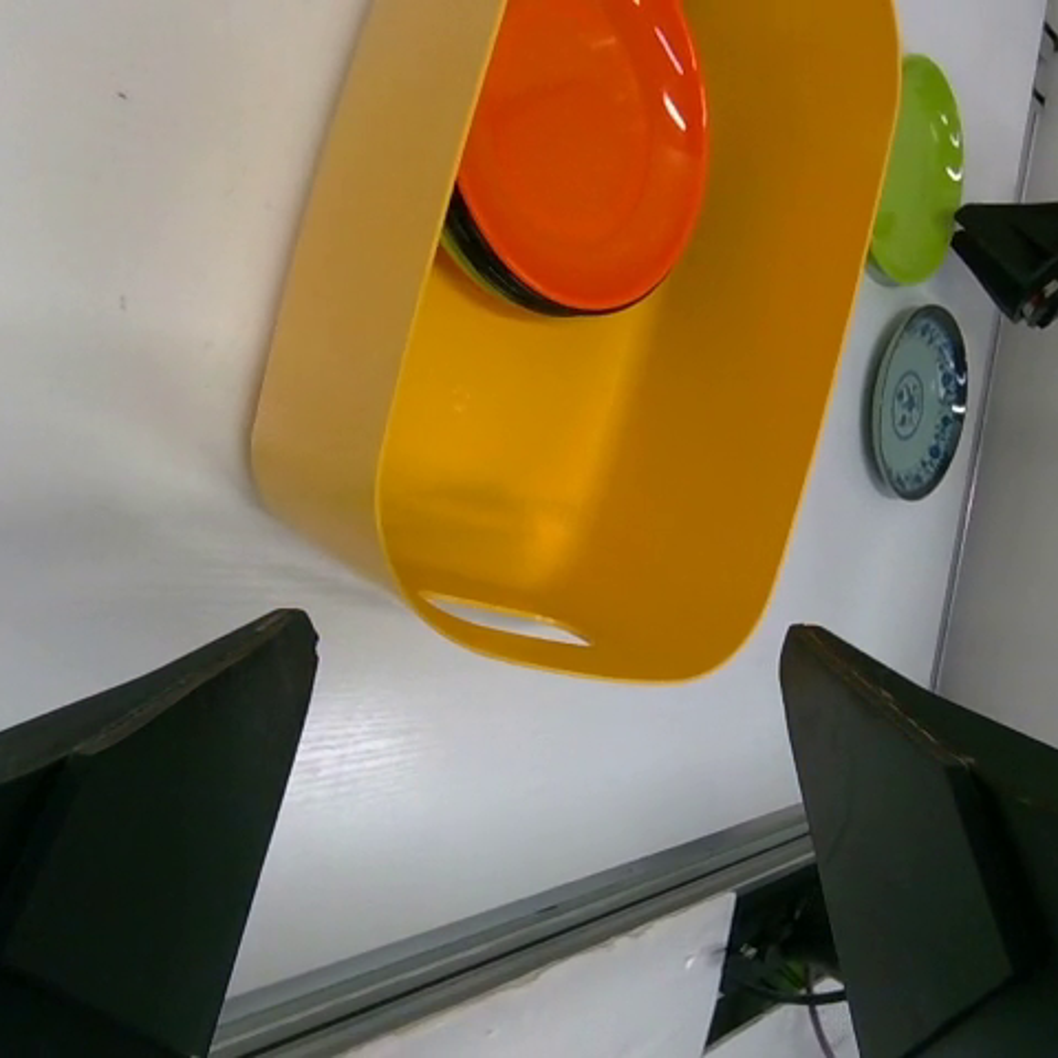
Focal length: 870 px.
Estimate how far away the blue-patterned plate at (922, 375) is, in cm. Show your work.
Physical size ≈ 14.8 cm
Edges: (903, 496), (935, 307)
Size in pixels = √((935 - 903)² + (496 - 307)²) = 192 px
Distance from the camera = focal length × physical size / size in pixels = 870 × 14.8 / 192 = 67.1 cm
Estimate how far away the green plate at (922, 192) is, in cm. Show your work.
Physical size ≈ 14.7 cm
Edges: (905, 282), (942, 72)
Size in pixels = √((942 - 905)² + (282 - 72)²) = 213 px
Distance from the camera = focal length × physical size / size in pixels = 870 × 14.7 / 213 = 60.0 cm
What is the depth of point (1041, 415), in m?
0.83
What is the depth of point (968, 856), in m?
0.08
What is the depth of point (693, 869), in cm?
57.7
